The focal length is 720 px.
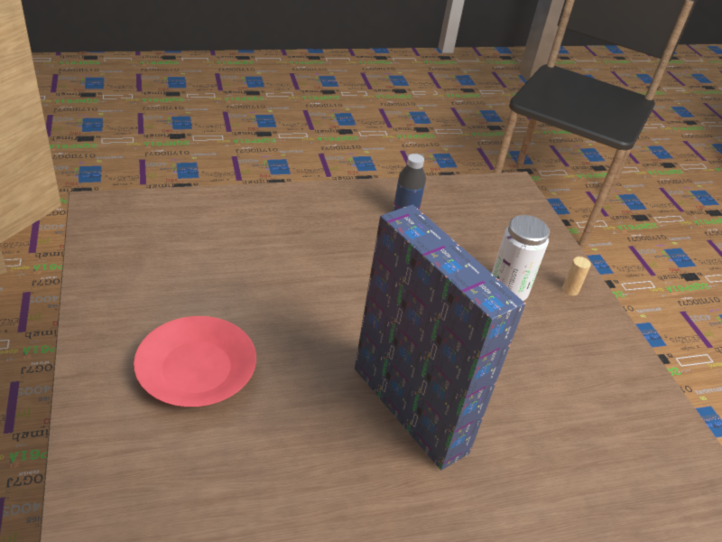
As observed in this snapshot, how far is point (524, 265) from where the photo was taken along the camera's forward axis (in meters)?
1.20

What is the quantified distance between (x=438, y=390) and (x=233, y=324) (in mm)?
359

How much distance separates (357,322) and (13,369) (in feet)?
4.04

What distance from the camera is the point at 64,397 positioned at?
100.4 centimetres

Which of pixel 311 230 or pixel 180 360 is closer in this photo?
pixel 180 360

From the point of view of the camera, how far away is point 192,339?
43.43 inches

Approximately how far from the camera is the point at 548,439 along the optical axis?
1.05m

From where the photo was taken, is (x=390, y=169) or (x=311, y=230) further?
(x=390, y=169)

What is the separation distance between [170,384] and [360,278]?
0.39 m

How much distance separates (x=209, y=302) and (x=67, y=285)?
231mm

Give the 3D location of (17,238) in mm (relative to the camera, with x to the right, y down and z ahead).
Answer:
(-1121, -105, 2343)

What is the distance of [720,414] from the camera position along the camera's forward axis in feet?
6.99

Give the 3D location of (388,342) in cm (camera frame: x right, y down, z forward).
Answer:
(3.8, 9.9, 99.2)

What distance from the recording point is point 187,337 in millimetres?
1102

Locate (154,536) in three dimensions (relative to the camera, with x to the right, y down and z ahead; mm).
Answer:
(-250, 321, 870)

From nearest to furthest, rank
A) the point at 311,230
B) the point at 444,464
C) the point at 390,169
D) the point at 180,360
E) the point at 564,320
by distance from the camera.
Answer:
the point at 444,464
the point at 180,360
the point at 564,320
the point at 311,230
the point at 390,169

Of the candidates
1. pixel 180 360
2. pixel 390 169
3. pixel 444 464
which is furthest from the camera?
pixel 390 169

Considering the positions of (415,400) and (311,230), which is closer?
(415,400)

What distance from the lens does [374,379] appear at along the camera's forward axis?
106.2 centimetres

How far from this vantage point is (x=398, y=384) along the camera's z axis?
1.01 m

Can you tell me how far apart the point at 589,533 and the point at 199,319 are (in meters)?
0.64

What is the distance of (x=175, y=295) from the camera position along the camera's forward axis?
46.33 inches

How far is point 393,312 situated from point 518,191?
678mm
